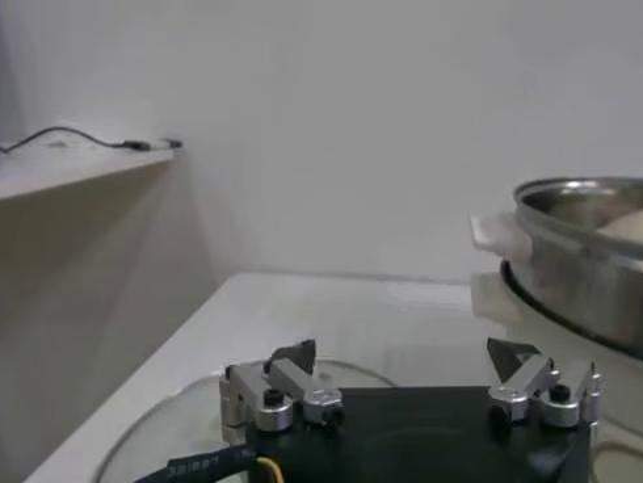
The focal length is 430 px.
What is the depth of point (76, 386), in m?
0.87
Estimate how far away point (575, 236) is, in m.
0.29
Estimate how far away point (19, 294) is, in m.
0.80
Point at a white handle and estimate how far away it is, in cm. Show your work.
Location: (500, 236)
Endpoints: (473, 236), (529, 236)
Span in pixels = 529 - 473 = 56 px
Actual span ≈ 4.4 cm
Depth = focal length × actual span / span in pixels = 430 × 4.4 / 56 = 33.8 cm
